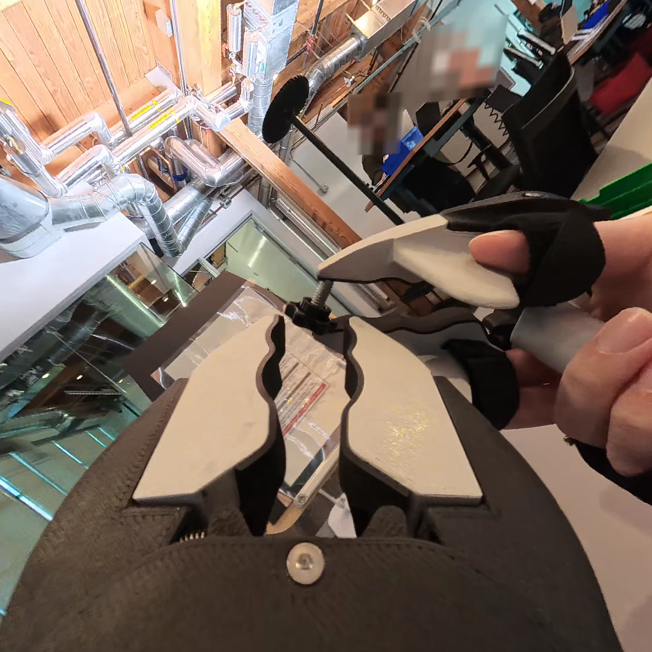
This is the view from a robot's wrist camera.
Operator: From the camera, how far is the point at (343,37) (m)? Round it. Format: JSON
Robot: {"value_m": 4.6}
Operator: Give me the range from the camera to the point at (310,260). I need it in m. Round it. Format: JSON
Robot: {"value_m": 4.5}
Operator: I want the one farther from the camera, the point at (194,390) or the point at (59,236). Format: JSON
Robot: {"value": "point at (59,236)"}
Operator: which one is more distant the point at (531,41) or the point at (221,104)
Format: JSON
Robot: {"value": "point at (221,104)"}
Operator: How far does the camera sit from the point at (78,293) (m)? Round it. Format: JSON
Robot: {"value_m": 2.5}
Operator: Please determine how far apart the point at (310,260) and the point at (59,236) are. I need it in m. Round it. Format: JSON
Robot: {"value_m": 2.8}
